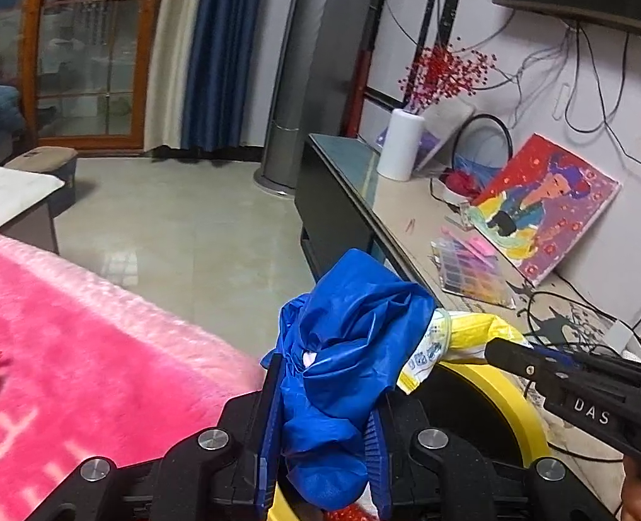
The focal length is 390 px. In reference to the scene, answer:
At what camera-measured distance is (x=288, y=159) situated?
6.060 feet

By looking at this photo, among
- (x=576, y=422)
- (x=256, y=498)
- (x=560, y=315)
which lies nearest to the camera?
(x=256, y=498)

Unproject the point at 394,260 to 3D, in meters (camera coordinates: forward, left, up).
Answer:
(0.751, -0.145, 0.001)

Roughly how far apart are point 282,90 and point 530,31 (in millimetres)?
1190

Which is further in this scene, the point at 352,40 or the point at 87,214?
the point at 352,40

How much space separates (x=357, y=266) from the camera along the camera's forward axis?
0.116m

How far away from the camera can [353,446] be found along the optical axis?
0.294 feet

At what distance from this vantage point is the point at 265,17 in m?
1.768

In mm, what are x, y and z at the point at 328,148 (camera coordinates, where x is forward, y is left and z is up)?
(1214, -24, 359)

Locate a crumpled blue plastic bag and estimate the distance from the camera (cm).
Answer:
[347,371], 9.3 cm

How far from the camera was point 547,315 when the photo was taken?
636 mm

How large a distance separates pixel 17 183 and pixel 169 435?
2.812 ft

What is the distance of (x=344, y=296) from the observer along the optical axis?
107 millimetres

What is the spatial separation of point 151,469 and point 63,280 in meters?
0.291

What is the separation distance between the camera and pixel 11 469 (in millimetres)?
143

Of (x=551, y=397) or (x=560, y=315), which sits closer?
(x=551, y=397)

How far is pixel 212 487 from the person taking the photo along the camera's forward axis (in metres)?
0.062

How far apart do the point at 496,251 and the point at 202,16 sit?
1692 mm
